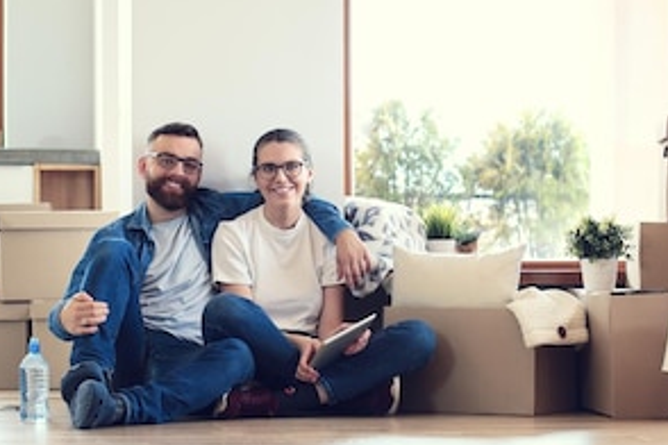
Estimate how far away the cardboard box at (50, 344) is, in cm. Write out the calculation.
Opposite edges: (29, 304), (59, 389)
Physical span ~ 29.8 cm
Apparent span = sqrt((59 - 29)**2 + (389 - 304)**2) = 90 px
Focal length ~ 1850 px
Depth = focal length * physical span / apparent span = 1850 * 29.8 / 90 = 612.6 cm
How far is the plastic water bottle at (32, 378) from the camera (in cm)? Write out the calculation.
Opposite edges: (34, 336), (34, 421)
Physical span ~ 23.1 cm
Apparent span = 421 - 336 = 85 px
Depth = focal length * physical span / apparent span = 1850 * 23.1 / 85 = 502.8 cm
